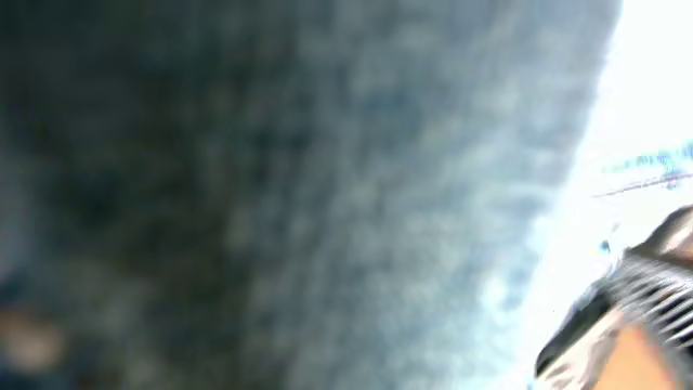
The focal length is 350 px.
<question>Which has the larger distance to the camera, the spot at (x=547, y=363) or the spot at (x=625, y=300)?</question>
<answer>the spot at (x=547, y=363)</answer>
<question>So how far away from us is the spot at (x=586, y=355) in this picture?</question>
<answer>41 cm</answer>
